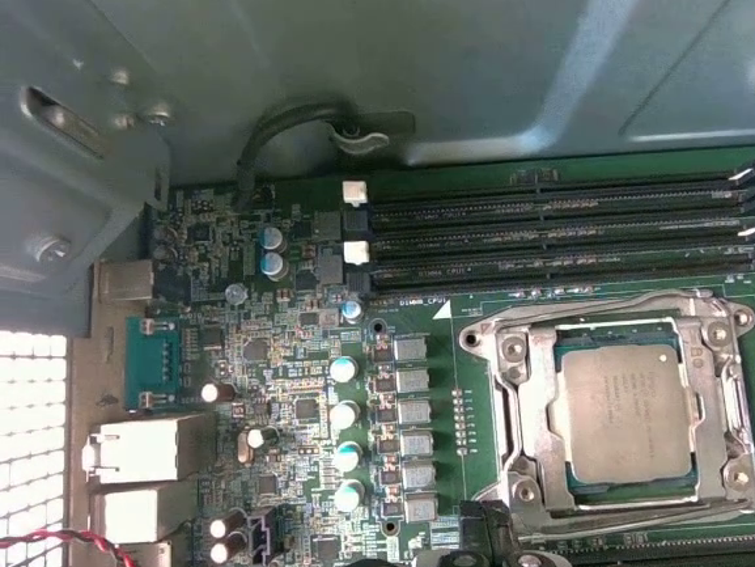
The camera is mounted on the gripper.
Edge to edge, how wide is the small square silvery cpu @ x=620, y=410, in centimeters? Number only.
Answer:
3.8
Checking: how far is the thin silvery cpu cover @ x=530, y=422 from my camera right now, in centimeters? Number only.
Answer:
17.0
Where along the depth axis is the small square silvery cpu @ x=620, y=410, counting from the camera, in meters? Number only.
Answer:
0.168
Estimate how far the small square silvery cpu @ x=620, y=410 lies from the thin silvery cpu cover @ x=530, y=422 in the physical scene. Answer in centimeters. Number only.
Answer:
2.9
